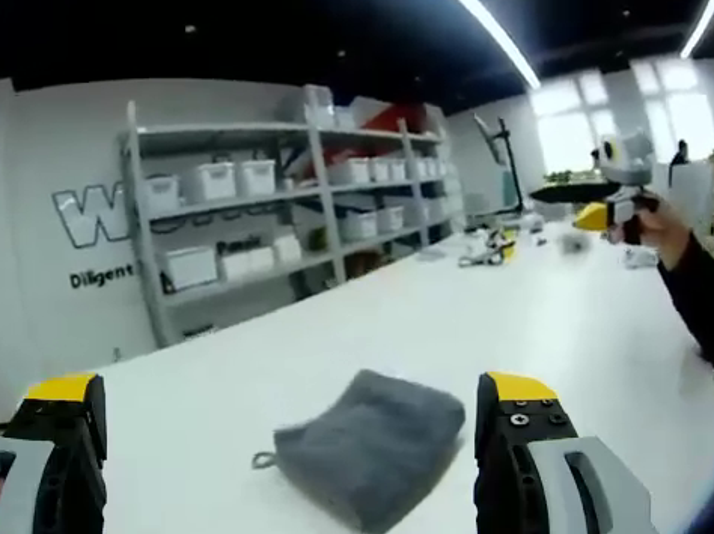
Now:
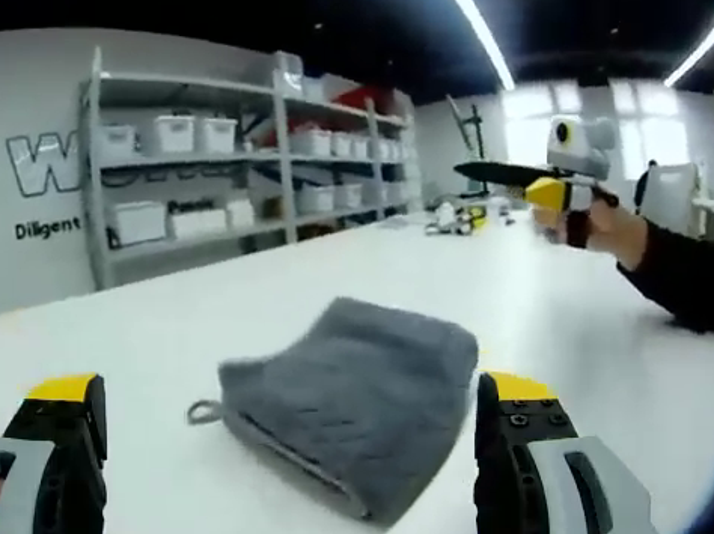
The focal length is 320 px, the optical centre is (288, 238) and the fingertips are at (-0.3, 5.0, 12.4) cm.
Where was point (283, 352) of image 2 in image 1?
[319, 418]
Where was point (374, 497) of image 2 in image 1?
[369, 516]
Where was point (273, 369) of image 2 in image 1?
[311, 433]
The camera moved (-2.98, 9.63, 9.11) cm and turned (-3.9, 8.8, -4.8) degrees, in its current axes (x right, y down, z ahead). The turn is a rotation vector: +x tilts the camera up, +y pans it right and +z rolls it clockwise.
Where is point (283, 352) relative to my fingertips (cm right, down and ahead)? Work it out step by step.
Match in image 1: (319, 418)
Lens distortion: too large to triangulate
Estimated depth ≈ 27.1 cm
Right of the camera ≈ -0.4 cm
Down from the camera ≈ 10.2 cm
From the fingertips = (right, down, depth) − fingertips = (-0.4, 10.2, 27.1) − (-0.3, 5.0, 12.4) = (-0.1, 5.2, 14.7) cm
Between the fingers? no
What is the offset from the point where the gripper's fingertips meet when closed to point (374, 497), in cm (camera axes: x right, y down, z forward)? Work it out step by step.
Match in image 1: (369, 516)
Lens distortion: large, but it mostly cancels out here
Corrected for the turn = (369, 516) rotated by (3.9, -8.8, 4.8) degrees = (295, 478)
Disparity in x = 295 − 374 = -79 px
Pixels from centre = 295 − 288 = 7 px
Depth = (focal length × move right − pixels from centre × move ahead) ÷ disparity = (320 × (-2.98) − 7 × 9.11) ÷ (-79) = (-953.6 − 63.77) ÷ (-79) = -1017.37 ÷ (-79) = 12.9 cm
Right of the camera ≈ 4.8 cm
Down from the camera ≈ 14.4 cm
From the fingertips = (right, down, depth) − fingertips = (4.8, 14.4, 12.9) − (-0.3, 5.0, 12.4) = (5.1, 9.4, 0.5) cm
Between the fingers? no
